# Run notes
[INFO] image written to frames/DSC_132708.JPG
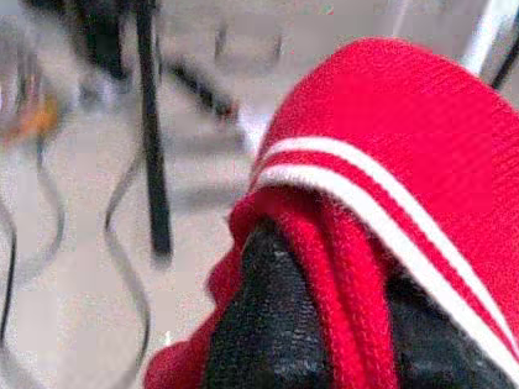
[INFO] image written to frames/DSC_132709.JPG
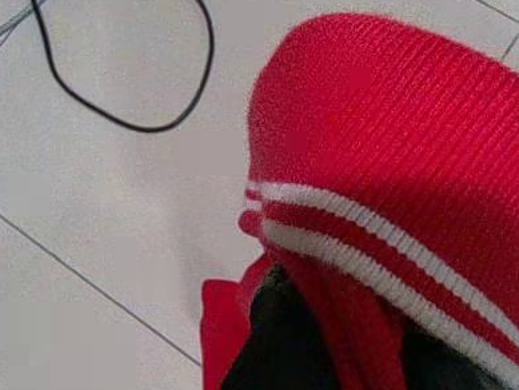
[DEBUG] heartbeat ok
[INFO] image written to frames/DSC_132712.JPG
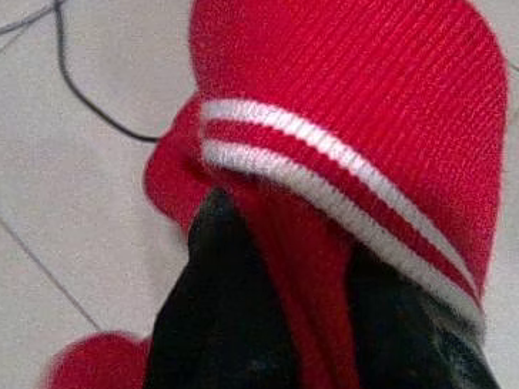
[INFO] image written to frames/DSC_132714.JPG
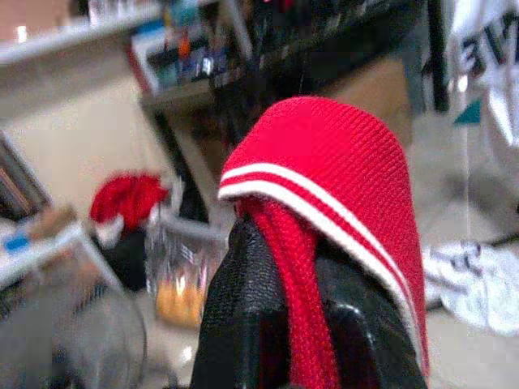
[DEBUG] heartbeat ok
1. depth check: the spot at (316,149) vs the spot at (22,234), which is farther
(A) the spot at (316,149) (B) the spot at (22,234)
(B) the spot at (22,234)
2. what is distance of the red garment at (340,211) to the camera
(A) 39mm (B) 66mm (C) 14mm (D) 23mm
(B) 66mm
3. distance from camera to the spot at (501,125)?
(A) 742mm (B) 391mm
(A) 742mm
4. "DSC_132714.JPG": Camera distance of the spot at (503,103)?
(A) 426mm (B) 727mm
(B) 727mm
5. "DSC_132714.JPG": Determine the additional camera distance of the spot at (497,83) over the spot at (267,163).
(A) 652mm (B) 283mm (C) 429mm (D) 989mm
(A) 652mm
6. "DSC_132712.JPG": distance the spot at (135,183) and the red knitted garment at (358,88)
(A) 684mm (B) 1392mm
(A) 684mm
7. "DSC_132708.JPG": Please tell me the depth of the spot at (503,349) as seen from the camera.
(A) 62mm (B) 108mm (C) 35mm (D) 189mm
(A) 62mm
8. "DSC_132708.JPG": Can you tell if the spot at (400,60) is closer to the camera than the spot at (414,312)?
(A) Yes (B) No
(B) No
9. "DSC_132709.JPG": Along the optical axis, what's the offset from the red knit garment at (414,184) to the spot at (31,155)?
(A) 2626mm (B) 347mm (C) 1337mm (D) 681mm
(D) 681mm
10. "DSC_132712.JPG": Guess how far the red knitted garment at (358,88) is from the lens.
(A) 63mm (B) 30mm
(A) 63mm
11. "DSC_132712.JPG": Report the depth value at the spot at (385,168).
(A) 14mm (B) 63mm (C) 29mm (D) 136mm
(B) 63mm
